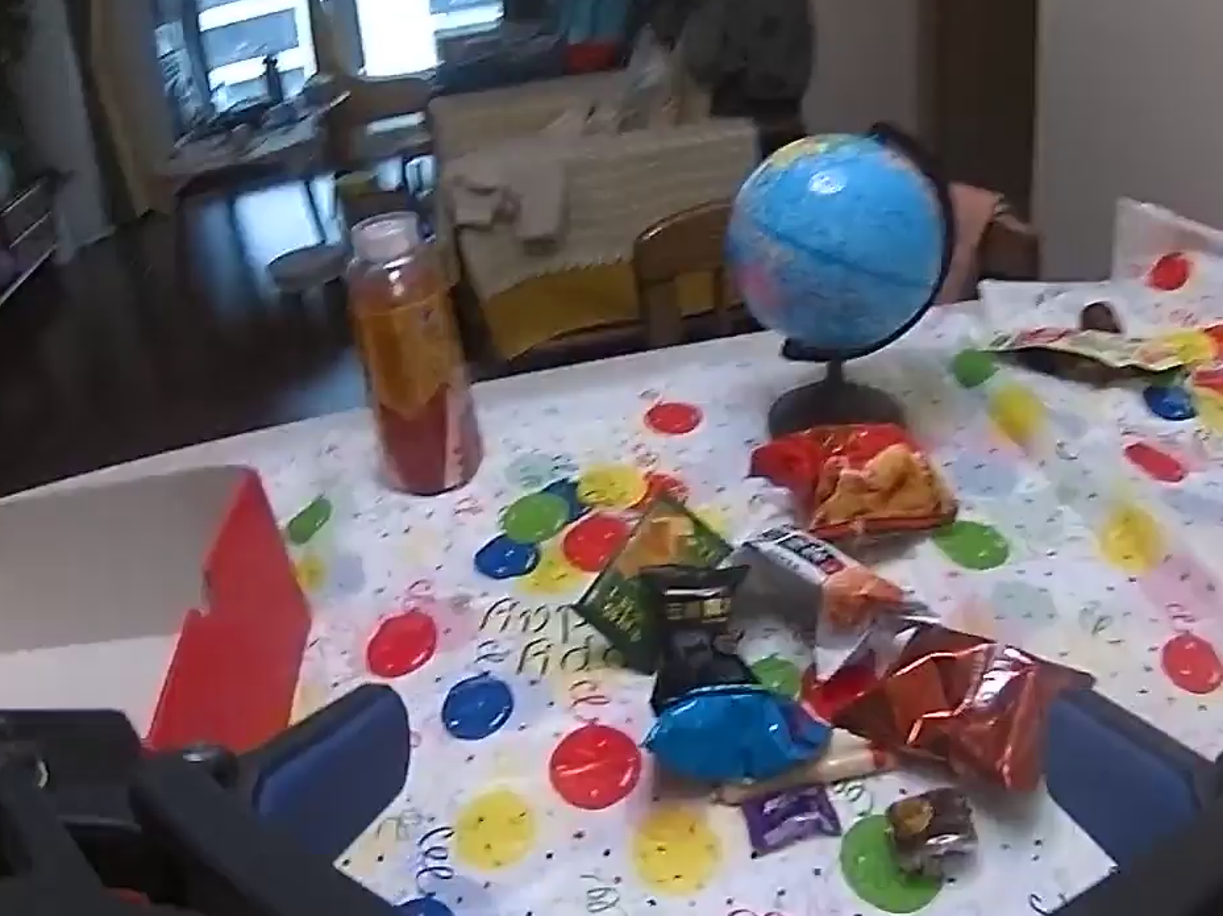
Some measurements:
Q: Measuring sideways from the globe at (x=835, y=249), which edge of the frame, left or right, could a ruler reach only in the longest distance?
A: left
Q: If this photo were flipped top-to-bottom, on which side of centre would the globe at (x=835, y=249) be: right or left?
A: right
